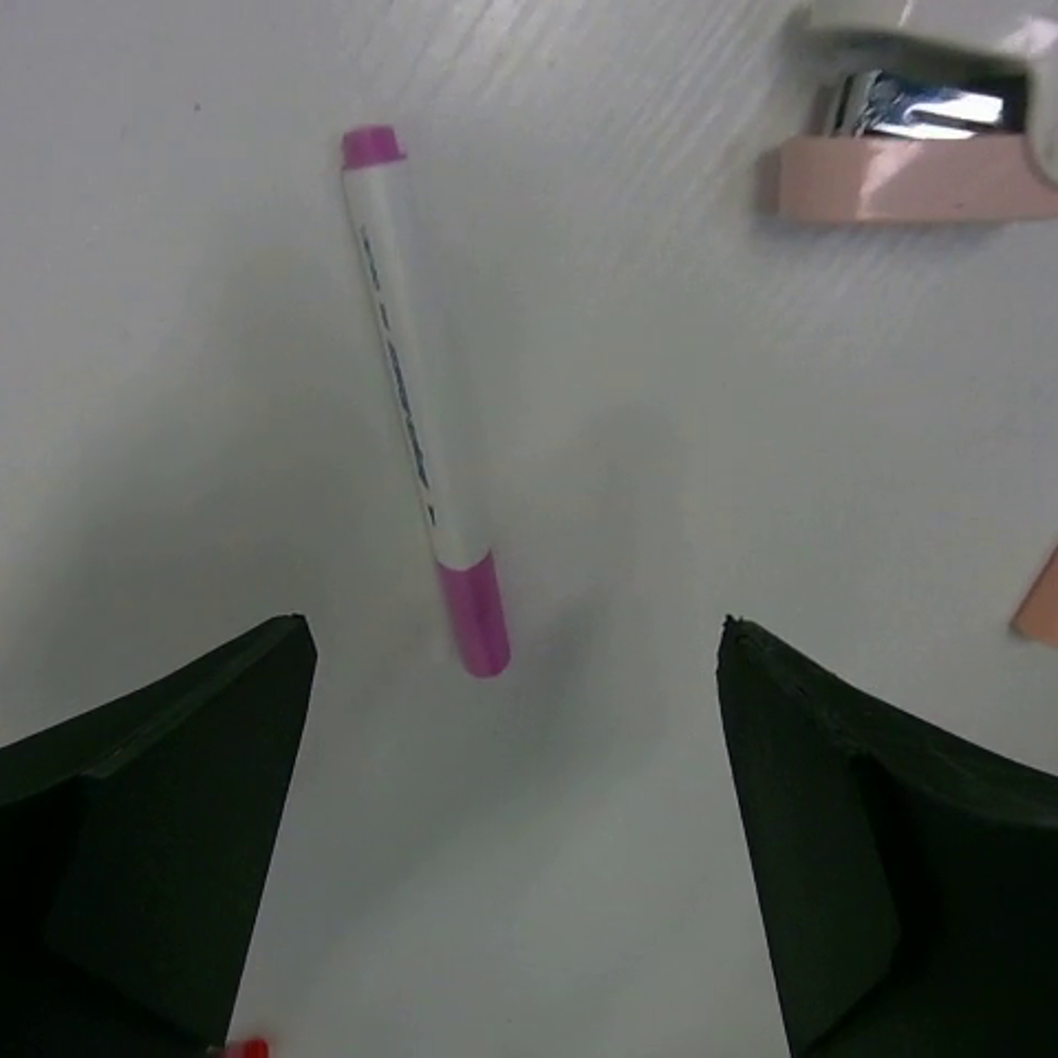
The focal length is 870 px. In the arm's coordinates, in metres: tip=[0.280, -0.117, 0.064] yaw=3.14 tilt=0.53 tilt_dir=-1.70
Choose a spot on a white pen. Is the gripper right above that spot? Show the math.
White pen: pixel (413, 329)
Where the gripper would land: (498, 526)
Error right in the picture ≈ -0.016 m
Error up in the picture ≈ 0.046 m
Picture right, in the arm's axes = (cos(yaw), sin(yaw)) = (cos(3.14), sin(3.14)) = (-1.000, 0.002)
Picture up, in the arm's axes = (-sin(yaw), cos(yaw)) = (-0.002, -1.000)
Move = error right × picture right + error up × picture up = -0.016 × (-1.000, 0.002) + 0.046 × (-0.002, -1.000) = (0.016, -0.046) m
Target = tip + move = (0.280, -0.117) + (0.016, -0.046) = (0.296, -0.163) m
Distance to move = √(0.016² + (-0.046)²) = 0.049 m
Lined up (within 0.02 m)? 0.049 ≥ 0.02, so no
